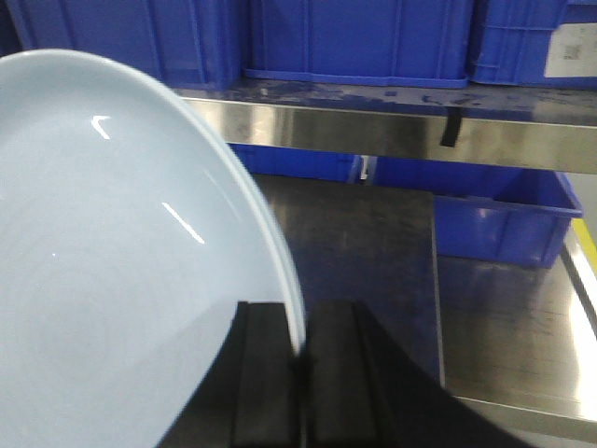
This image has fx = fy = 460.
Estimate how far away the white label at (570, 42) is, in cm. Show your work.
True size ≈ 7.6 cm
Edges: (570, 23), (570, 77)
Size in pixels = 77 − 23 = 54 px
Distance from the camera = focal length × true size ÷ size in pixels = 460 × 7.6 ÷ 54 = 64.7 cm
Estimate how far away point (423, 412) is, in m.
0.072
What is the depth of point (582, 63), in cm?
67.0
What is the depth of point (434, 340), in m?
0.383
